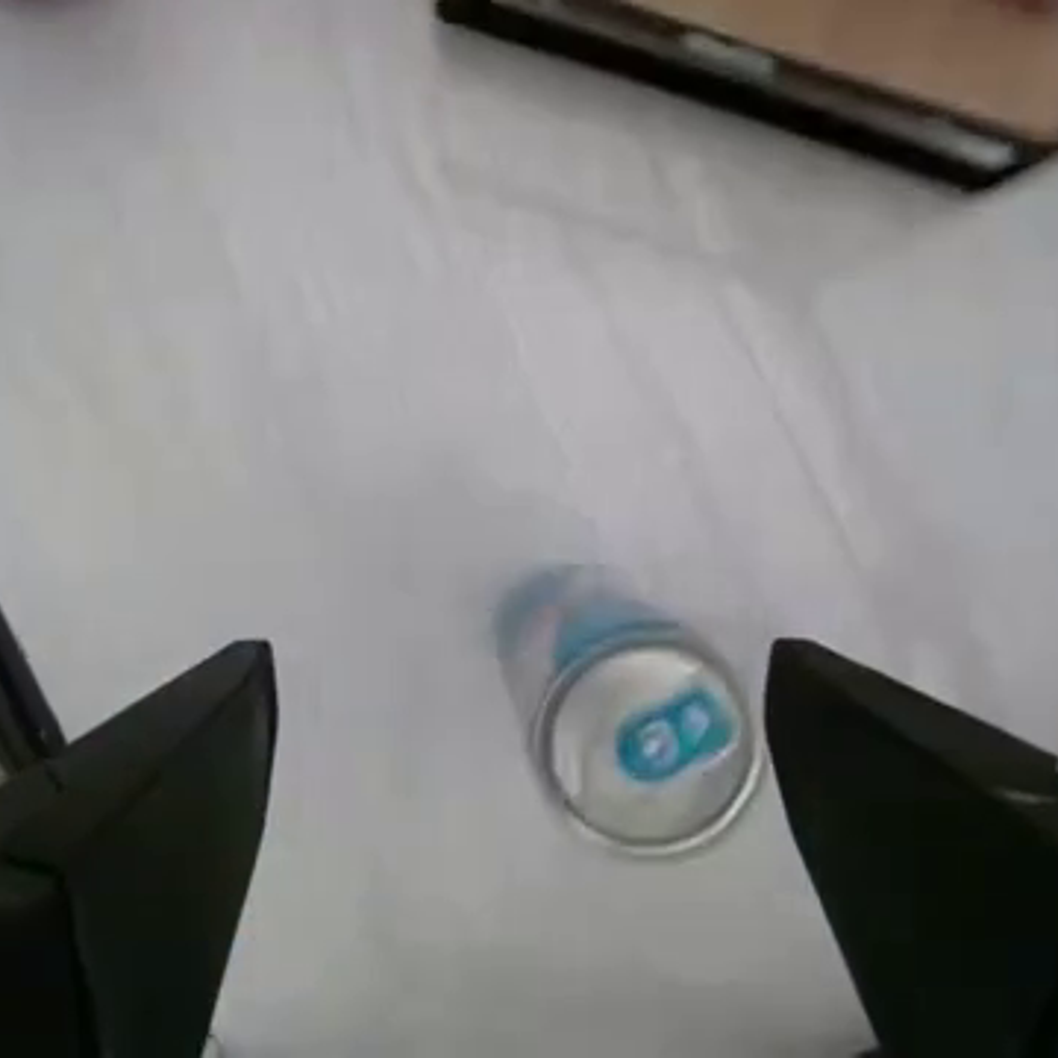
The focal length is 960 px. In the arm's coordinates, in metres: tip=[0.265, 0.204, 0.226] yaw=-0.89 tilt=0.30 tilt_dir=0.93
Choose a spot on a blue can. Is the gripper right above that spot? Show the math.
Blue can: at (624, 689)
Where the gripper would land: (522, 537)
Offset right in the image ≈ 0.022 m
Offset up in the image ≈ -0.024 m
Image right, in the arm's axes = (cos(yaw), sin(yaw)) = (cos(-0.89), sin(-0.89)) = (0.629, -0.777)
Image up, in the arm's axes = (-sin(yaw), cos(yaw)) = (0.777, 0.629)
Move = offset right · image right + offset up · image up = 0.022 · (0.629, -0.777) + (-0.024) · (0.777, 0.629) = (-0.005, -0.032) m
New position = tip + move = (0.265, 0.204) + (-0.005, -0.032) = (0.260, 0.172) m
Distance to move = √((-0.005)² + (-0.032)²) = 0.032 m
Lined up (within 0.02 m)? 0.032 ≥ 0.02, so no
